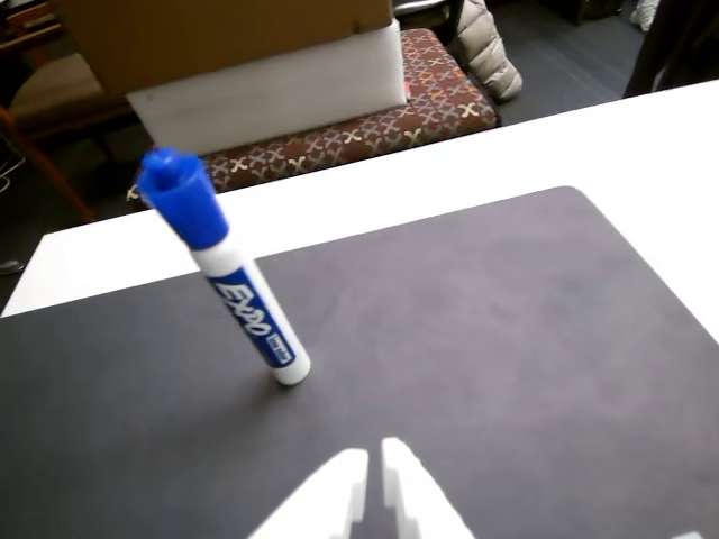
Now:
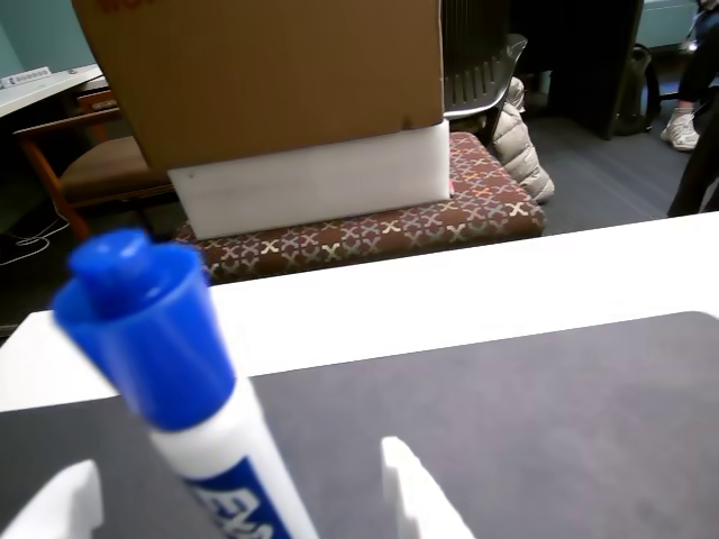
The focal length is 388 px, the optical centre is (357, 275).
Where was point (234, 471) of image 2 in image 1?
[235, 273]
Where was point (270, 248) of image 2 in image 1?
[239, 166]
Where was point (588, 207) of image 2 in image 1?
[554, 100]
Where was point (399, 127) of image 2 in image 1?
[350, 31]
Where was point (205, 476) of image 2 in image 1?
[220, 275]
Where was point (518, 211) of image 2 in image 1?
[469, 112]
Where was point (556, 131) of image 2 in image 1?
[527, 18]
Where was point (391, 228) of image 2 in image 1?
[352, 137]
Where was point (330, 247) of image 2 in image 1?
[297, 161]
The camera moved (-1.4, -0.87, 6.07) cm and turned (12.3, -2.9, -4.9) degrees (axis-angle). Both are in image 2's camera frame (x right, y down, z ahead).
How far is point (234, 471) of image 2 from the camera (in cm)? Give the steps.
Same point in image 1: (235, 273)
Lens distortion: small
Without the rotation = (235, 273) rotated by (-12.3, 2.9, 4.9) degrees = (251, 347)
Parallax in y = 347 - 471 = -124 px
Pixels from centre = 347 - 275 = 72 px
Depth = (focal length * move down - pixels from centre * move ahead) / parallax = (388 * (-0.87) - 72 * 6.07) / (-124) = (-337.56 - 437.04) / (-124) = -774.6 / (-124) = 6.2 cm
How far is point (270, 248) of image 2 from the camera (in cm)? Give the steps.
Same point in image 1: (239, 166)
Lens distortion: small
Without the rotation = (239, 166) rotated by (-12.3, 2.9, 4.9) degrees = (270, 245)
Parallax in y = 245 - 248 = -3 px, too small to triangulate
Estimated depth: about 57.3 cm
